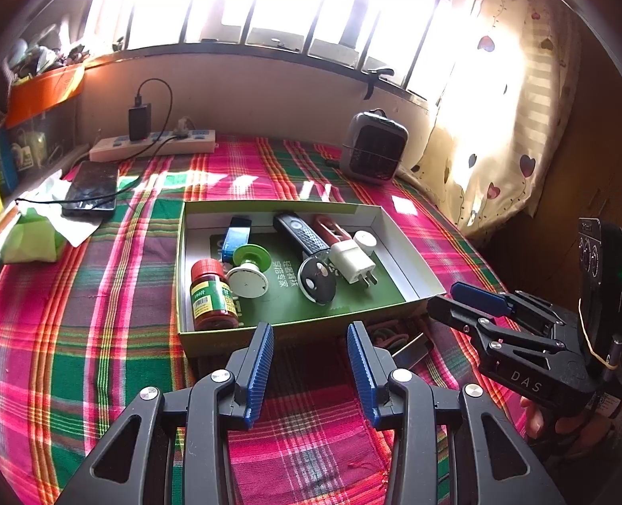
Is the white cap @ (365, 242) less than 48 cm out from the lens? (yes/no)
Yes
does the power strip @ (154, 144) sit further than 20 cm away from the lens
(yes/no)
Yes
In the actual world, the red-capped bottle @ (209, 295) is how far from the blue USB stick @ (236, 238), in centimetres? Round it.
9 cm
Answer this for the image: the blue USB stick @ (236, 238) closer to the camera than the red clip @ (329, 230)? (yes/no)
Yes
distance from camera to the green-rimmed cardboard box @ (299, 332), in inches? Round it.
6 in
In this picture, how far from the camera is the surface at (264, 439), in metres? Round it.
0.12 m
